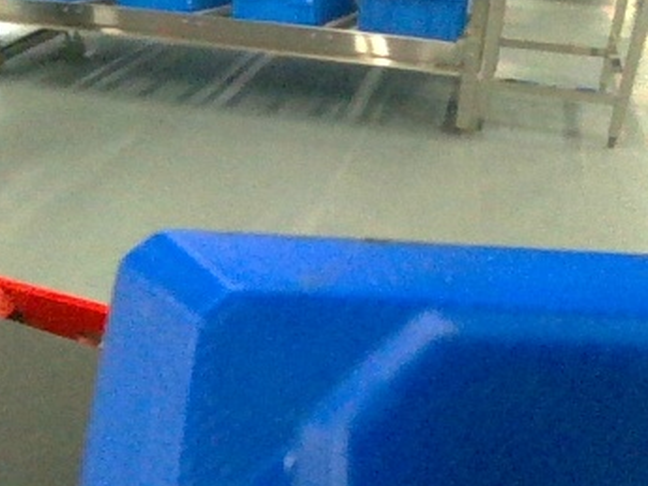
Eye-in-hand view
Prompt: Estimate, in the real 3D scene, the distance from the spot at column 162, row 280 to the spot at column 310, row 276. I need it in mm.
Response: Approximately 17 mm

Prompt: Find the real distance, not the image one, between the spot at column 417, row 273 and the spot at column 641, row 481. I need it in mm.
Response: Approximately 28 mm

Prompt: Estimate the real-world distance between the spot at column 573, row 381 and the spot at column 560, row 256. I need it in mm.
Response: Approximately 26 mm

